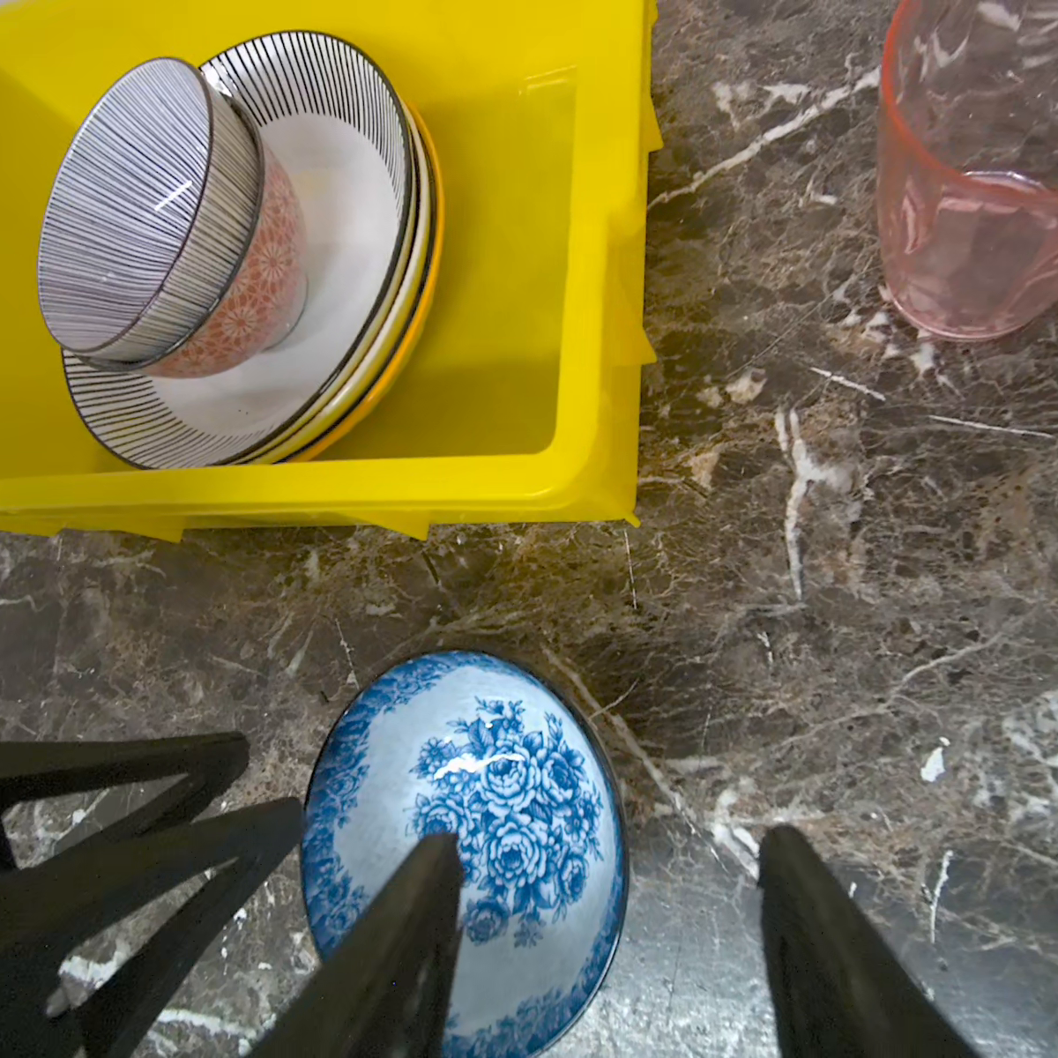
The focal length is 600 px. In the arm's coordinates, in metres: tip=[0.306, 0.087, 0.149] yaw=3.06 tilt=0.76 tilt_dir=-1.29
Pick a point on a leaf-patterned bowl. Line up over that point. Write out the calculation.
Leaf-patterned bowl: pixel (455, 751)
Where the gripper would land: (722, 753)
Gap right in the image ~ -0.100 m
Gap up in the image ~ 0.000 m
Image right, in the arm's axes = (cos(yaw), sin(yaw)) = (cos(3.06), sin(3.06)) = (-0.997, 0.082)
Image up, in the arm's axes = (-sin(yaw), cos(yaw)) = (-0.082, -0.997)
Move = gap right * image right + gap up * image up = -0.100 * (-0.997, 0.082) + 0.000 * (-0.082, -0.997) = (0.100, -0.008) m
New position = tip + move = (0.306, 0.087) + (0.100, -0.008) = (0.406, 0.079) m
Length of the move = sqrt(0.100**2 + (-0.008)**2) = 0.100 m
Lined up to begin with (within 0.02 m)? 0.100 >= 0.02, so no
